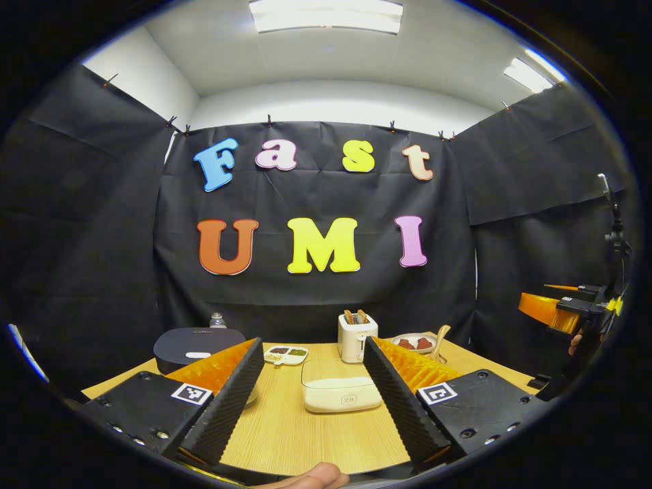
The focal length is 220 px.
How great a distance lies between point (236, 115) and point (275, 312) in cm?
164.5

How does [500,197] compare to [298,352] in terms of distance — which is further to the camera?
[500,197]

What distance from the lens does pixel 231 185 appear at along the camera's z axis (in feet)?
3.476

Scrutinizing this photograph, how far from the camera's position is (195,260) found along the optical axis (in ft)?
3.130

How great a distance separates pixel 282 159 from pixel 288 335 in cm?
105.5

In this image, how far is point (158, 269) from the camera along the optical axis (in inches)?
35.12

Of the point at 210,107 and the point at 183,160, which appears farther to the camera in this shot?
the point at 210,107

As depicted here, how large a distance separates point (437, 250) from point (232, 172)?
124.3 cm

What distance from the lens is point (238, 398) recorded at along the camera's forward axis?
3.08 inches

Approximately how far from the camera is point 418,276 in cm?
104.2

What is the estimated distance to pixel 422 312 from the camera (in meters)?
1.006

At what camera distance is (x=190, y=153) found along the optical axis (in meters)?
1.070

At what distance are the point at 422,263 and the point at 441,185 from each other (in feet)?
1.890

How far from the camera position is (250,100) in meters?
1.404

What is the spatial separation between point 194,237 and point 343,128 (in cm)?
114.6

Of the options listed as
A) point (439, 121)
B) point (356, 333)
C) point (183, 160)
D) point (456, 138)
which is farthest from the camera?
point (439, 121)

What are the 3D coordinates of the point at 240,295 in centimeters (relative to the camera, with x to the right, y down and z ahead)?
(-40.5, 27.4, 94.8)

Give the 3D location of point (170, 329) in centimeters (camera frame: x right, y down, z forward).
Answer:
(-84.5, 52.2, 86.0)

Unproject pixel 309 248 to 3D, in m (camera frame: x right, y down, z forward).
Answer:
(-0.080, 0.024, 1.039)

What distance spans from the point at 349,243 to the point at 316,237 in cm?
16.8

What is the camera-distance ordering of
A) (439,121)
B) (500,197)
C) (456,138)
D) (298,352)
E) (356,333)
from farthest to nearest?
(439,121) → (456,138) → (500,197) → (298,352) → (356,333)

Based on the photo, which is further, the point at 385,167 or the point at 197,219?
the point at 385,167

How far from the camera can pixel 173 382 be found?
0.205 ft
